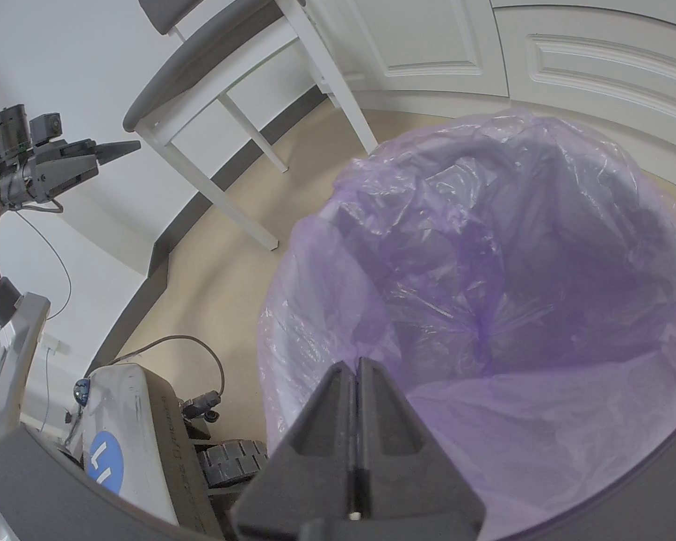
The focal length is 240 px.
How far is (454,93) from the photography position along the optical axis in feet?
1.424

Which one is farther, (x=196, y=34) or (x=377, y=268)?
(x=196, y=34)

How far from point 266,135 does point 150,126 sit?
0.816 metres

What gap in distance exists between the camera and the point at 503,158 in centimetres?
11.9

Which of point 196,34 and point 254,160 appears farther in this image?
point 254,160

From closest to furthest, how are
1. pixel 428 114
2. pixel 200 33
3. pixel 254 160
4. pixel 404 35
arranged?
pixel 200 33 → pixel 404 35 → pixel 428 114 → pixel 254 160

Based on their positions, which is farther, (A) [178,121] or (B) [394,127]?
(B) [394,127]

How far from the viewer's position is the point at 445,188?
0.145 m

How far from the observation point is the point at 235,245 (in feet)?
2.450

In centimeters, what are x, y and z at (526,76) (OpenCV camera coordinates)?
(33.2, -33.0, 26.7)

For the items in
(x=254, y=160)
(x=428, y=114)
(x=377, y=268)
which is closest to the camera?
(x=377, y=268)

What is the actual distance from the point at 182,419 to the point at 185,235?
1.052 m

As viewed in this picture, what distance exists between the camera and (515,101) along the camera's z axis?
0.330 m

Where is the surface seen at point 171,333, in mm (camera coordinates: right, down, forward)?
(-548, 219, 712)

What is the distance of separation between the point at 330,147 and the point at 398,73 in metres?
0.330

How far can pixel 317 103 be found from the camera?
41.82 inches

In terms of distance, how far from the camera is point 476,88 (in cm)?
37.1

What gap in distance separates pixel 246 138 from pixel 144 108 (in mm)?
823

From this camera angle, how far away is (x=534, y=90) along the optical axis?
276 millimetres

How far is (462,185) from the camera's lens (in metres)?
0.142

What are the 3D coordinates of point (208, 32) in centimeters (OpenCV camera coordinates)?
(-18.5, -31.3, 21.1)

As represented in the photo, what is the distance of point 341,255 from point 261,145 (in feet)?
2.524

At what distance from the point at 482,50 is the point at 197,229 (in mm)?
1200
